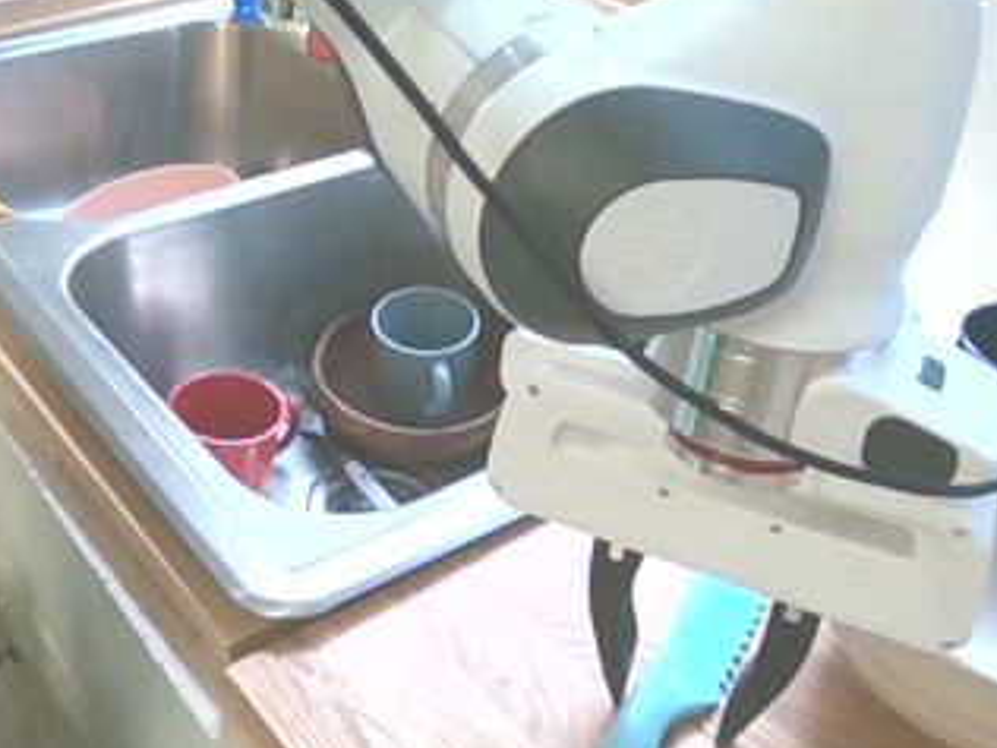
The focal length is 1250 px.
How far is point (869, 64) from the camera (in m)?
0.371
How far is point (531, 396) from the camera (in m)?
0.514
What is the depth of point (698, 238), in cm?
37.0
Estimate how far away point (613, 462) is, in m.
0.509
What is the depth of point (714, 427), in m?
0.449
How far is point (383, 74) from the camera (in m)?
0.450
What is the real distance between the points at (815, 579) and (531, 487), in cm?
11.7
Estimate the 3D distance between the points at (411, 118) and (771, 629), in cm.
26.0
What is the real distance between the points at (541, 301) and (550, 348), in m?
0.137
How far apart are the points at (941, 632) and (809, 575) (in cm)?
4.9
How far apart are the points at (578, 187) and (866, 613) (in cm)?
23.2
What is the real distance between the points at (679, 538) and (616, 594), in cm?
5.1
